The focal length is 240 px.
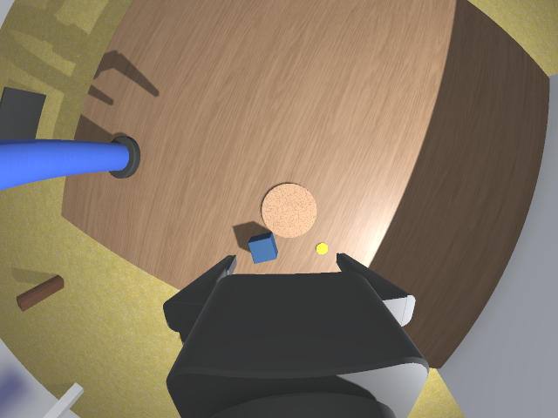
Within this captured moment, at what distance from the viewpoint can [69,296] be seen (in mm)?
1363

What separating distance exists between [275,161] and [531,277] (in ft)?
2.132

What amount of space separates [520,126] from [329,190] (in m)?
0.540

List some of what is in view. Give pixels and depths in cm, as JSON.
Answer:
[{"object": "coaster", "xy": [289, 210], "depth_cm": 43.5}, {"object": "block", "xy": [262, 247], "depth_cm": 41.2}, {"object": "coin", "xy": [322, 248], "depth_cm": 44.5}]

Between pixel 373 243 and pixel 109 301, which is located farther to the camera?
pixel 109 301

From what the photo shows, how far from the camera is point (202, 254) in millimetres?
465

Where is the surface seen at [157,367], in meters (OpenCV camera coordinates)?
(-0.907, 1.187, 1.392)

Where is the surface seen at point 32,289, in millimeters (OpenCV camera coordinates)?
(-1768, 579, 1038)

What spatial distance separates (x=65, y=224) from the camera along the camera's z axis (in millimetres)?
1252

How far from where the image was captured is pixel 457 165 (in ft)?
1.319

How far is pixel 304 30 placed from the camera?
380mm

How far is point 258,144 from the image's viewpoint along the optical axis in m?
0.424

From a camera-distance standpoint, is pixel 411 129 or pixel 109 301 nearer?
pixel 411 129

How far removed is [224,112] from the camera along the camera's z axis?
1.370ft

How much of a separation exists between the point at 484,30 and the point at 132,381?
9.432 feet

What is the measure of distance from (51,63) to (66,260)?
5.164ft

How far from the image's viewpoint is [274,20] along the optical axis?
1.246ft
